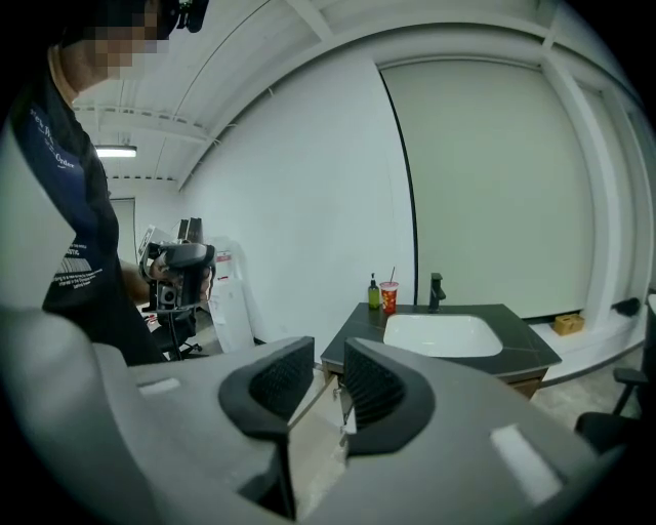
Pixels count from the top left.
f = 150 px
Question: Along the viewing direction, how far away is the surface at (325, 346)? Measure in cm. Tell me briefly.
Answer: Looks like 110.8 centimetres.

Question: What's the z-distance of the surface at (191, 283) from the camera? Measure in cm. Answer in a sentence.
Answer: I'd say 19.8 centimetres.

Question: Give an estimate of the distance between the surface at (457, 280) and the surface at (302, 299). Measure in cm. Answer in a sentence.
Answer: My estimate is 102.8 centimetres.

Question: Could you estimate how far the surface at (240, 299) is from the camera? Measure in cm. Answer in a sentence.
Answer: It's 142.7 centimetres away.

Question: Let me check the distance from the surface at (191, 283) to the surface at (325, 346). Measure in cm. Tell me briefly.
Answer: Best guess: 111.2 centimetres.

